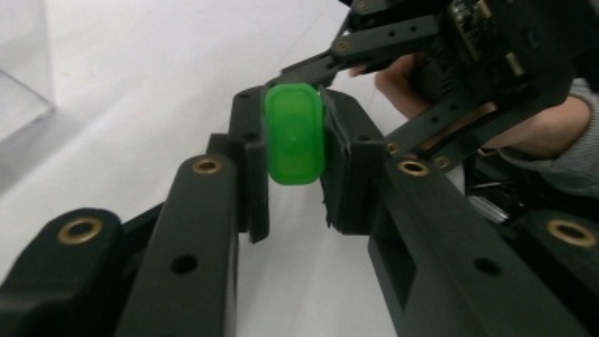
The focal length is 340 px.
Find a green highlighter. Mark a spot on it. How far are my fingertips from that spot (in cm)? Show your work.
Where the fingertips would meet: at (283, 135), depth ≈ 10.8 cm
Green highlighter: at (294, 106), depth ≈ 10.1 cm
Forward = object depth − fingertip depth = 10.1 − 10.8 = -0.7 cm
Right of the fingertips ≈ 0.3 cm
Down from the fingertips ≈ -0.8 cm
Total distance = √(forward² + right² + down²) = √((-0.7)² + 0.3² + (-0.8)²) = 1.1 cm
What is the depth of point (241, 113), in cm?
10.1
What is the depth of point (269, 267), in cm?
18.5
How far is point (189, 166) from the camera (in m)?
0.08
